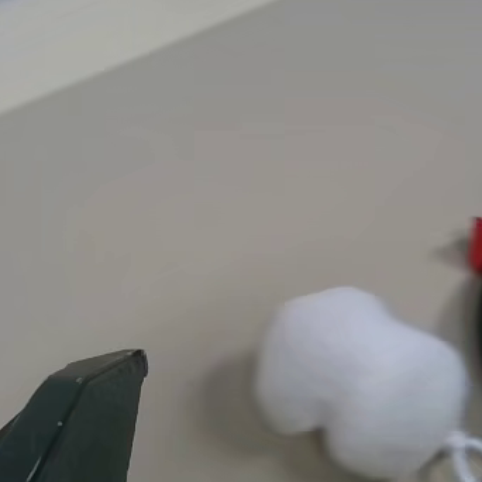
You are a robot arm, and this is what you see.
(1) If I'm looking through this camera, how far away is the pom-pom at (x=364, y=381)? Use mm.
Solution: About 170 mm.
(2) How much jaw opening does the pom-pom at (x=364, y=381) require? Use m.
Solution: Somewhere near 0.047 m.
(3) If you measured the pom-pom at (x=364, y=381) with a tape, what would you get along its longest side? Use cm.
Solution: It measures roughly 6.8 cm.
